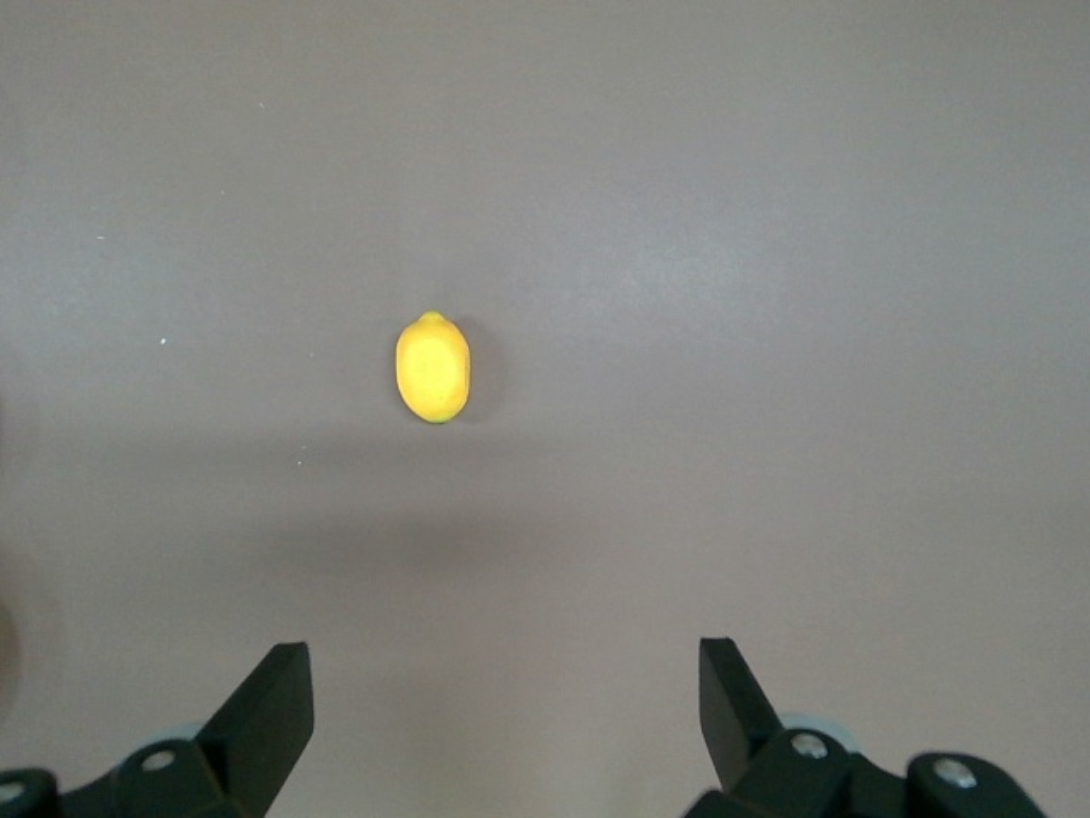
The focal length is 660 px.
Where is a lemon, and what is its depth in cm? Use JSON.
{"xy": [433, 350], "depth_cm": 52.0}
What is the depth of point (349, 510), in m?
0.593
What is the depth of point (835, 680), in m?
0.609
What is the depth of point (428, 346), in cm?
51.9
